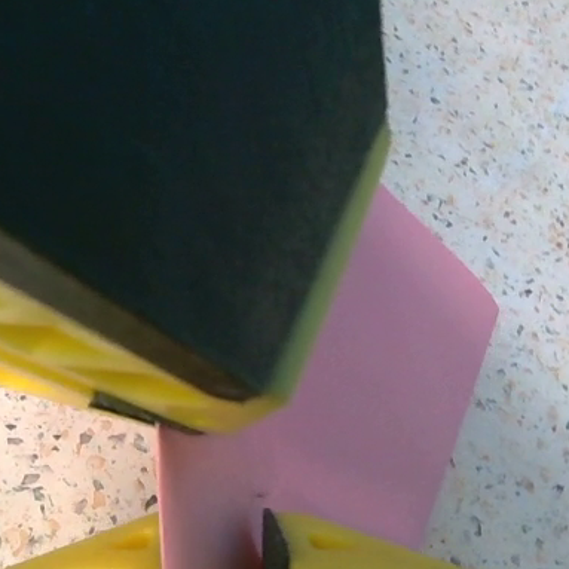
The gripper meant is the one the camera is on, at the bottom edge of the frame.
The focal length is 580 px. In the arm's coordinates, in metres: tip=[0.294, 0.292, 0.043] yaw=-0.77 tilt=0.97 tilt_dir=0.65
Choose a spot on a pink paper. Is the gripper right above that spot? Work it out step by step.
Pink paper: at (355, 453)
Where the gripper would land: (195, 564)
Gap right in the image ≈ 0.034 m
Gap up in the image ≈ 0.022 m
Image right, in the arm's axes = (cos(yaw), sin(yaw)) = (cos(-0.77), sin(-0.77)) = (0.718, -0.696)
Image up, in the arm's axes = (-sin(yaw), cos(yaw)) = (0.696, 0.718)
Move = gap right × image right + gap up × image up = 0.034 × (0.718, -0.696) + 0.022 × (0.696, 0.718) = (0.040, -0.008) m
New position = tip + move = (0.294, 0.292) + (0.040, -0.008) = (0.334, 0.284) m
Length of the move = √(0.040² + (-0.008)²) = 0.041 m
Lined up (within 0.02 m)? 0.041 ≥ 0.02, so no
